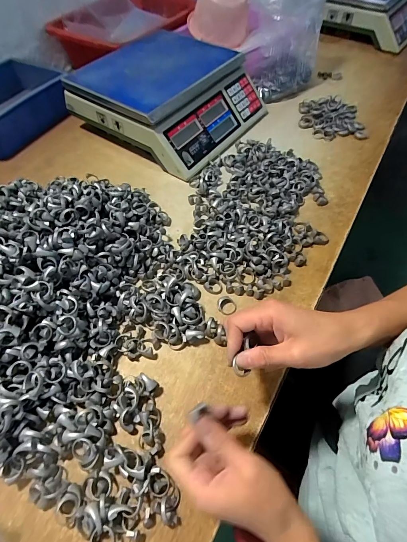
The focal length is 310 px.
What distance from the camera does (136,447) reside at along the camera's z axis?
1.046 ft

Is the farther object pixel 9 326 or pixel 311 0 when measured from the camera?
pixel 311 0

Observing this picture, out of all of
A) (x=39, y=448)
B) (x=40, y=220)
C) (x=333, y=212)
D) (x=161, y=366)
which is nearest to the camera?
(x=39, y=448)

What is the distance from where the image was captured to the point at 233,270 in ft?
1.39

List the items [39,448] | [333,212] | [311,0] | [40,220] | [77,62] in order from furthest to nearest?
1. [77,62]
2. [311,0]
3. [333,212]
4. [40,220]
5. [39,448]

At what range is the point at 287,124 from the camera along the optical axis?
66.1 cm

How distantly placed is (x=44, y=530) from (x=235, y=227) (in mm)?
408

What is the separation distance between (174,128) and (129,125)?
7.9 centimetres

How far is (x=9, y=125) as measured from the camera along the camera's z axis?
57.3cm

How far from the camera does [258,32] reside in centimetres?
68.1

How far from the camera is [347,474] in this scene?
32.2 centimetres

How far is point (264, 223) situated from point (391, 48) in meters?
0.80

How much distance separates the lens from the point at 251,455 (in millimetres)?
243

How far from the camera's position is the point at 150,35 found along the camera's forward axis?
2.152 ft

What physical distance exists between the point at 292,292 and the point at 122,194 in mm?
300

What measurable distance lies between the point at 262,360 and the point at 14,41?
81.6cm

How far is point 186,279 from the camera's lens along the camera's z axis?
43.7 cm

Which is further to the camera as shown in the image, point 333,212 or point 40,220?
point 333,212

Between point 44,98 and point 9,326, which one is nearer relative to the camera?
point 9,326

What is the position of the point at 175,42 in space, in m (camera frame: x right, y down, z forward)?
(-0.057, -0.463, 0.628)

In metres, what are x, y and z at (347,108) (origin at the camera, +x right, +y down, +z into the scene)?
(0.308, -0.349, 0.665)

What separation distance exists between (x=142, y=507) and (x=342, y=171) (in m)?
0.58

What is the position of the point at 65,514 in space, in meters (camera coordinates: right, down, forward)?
(-0.126, 0.222, 0.283)
